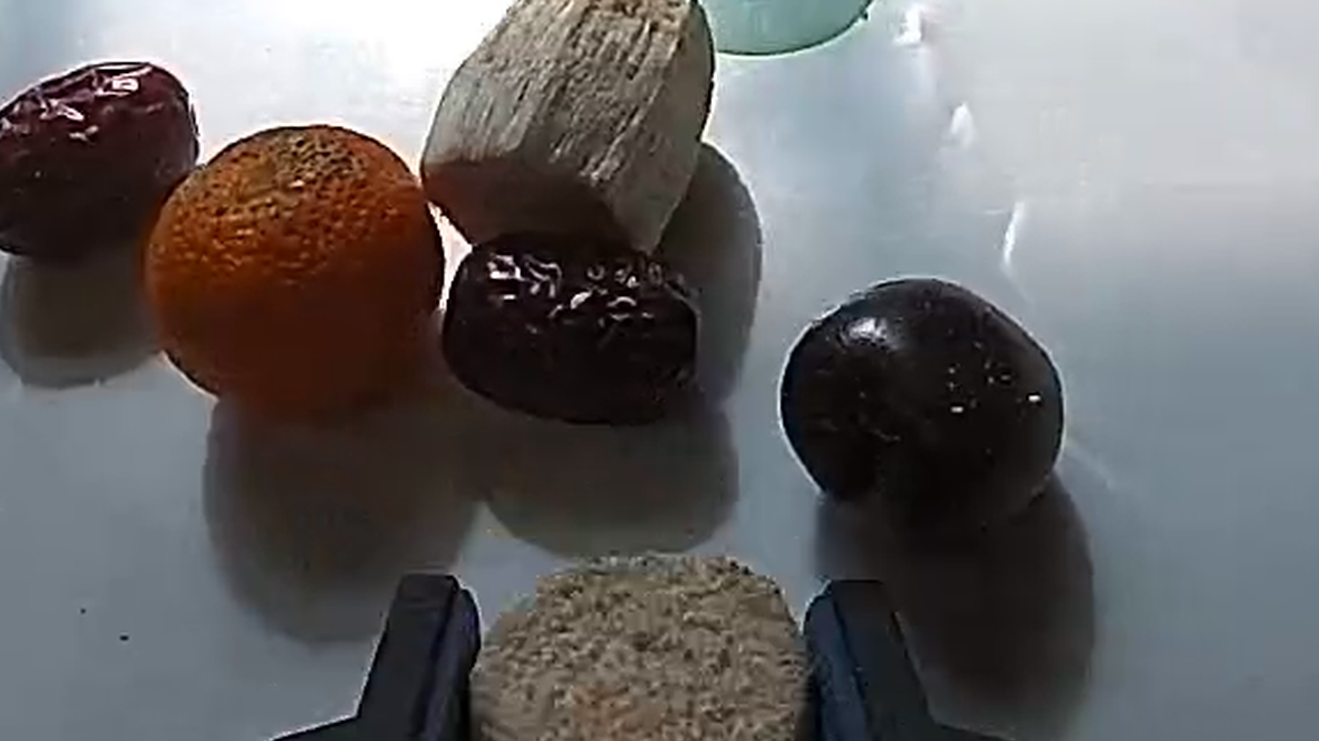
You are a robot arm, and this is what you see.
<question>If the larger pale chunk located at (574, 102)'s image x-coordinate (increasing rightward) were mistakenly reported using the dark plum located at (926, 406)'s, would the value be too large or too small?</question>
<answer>too large</answer>
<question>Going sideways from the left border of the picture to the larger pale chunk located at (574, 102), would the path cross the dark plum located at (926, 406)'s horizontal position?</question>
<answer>no</answer>
